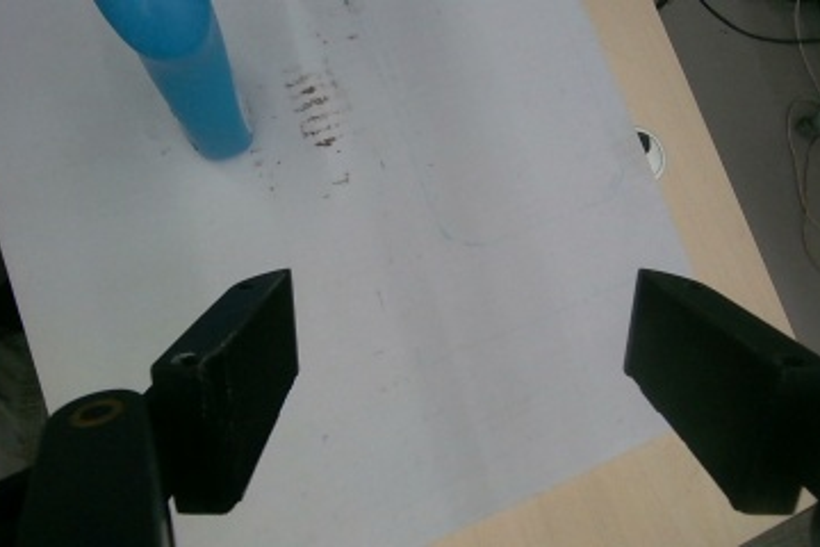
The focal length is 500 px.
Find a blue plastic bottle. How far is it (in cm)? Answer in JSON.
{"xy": [169, 30], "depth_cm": 22.7}
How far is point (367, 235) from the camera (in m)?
0.385
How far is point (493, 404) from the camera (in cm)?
38.3
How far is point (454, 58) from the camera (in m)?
0.420
